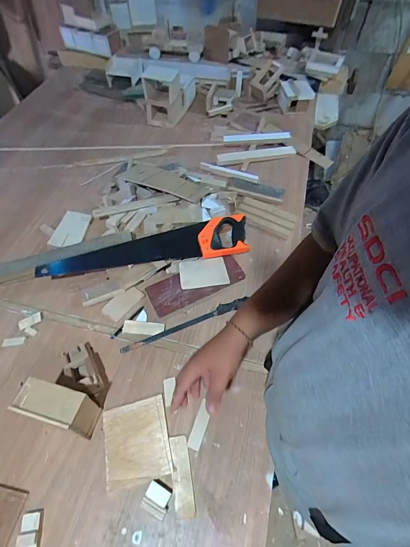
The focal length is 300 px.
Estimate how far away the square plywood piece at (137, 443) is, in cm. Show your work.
Edges: (132, 402), (140, 479)
Actual size ≈ 14.3 cm
Apparent size = sqrt((140 - 132)^2 + (479 - 402)^2) = 77 px
Depth = focal length * actual size / apparent size = 300 * 14.3 / 77 = 55.7 cm
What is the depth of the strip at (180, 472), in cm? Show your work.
Edges: (178, 435), (187, 519)
Actual size ≈ 14.7 cm
Apparent size = sqrt((187 - 178)^2 + (519 - 435)^2) = 84 px
Depth = focal length * actual size / apparent size = 300 * 14.7 / 84 = 52.5 cm
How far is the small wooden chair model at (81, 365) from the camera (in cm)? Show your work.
Edges: (89, 342), (89, 389)
Actual size ≈ 9.5 cm
Apparent size = 389 - 342 = 47 px
Depth = focal length * actual size / apparent size = 300 * 9.5 / 47 = 60.6 cm
